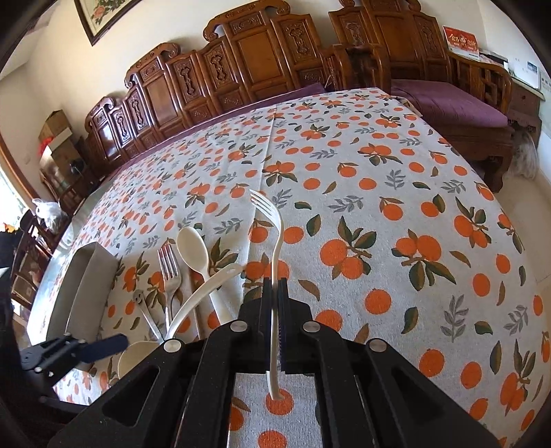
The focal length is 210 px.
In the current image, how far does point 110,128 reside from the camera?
122.2 centimetres

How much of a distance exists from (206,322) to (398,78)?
4.479 ft

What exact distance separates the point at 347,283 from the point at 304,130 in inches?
11.75

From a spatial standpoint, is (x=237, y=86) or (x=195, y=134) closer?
(x=195, y=134)

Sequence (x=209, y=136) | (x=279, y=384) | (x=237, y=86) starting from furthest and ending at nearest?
(x=237, y=86) → (x=209, y=136) → (x=279, y=384)

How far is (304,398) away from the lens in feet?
0.373

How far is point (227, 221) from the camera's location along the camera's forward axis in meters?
0.256

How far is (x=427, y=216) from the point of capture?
17.0 centimetres

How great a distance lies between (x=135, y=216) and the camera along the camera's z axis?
1.200 feet

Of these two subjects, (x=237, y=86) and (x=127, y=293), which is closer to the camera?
(x=127, y=293)

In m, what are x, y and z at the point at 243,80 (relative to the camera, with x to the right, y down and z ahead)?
(-0.173, -0.870, 0.976)

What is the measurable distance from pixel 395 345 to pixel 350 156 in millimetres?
236

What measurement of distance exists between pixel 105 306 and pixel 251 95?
1210mm

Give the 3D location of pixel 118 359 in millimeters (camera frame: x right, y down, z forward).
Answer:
(-187, 153, 169)

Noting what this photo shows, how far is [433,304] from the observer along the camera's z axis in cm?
12.2

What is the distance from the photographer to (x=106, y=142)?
1.306 meters

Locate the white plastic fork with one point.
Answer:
[275, 254]

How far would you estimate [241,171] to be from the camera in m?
0.324
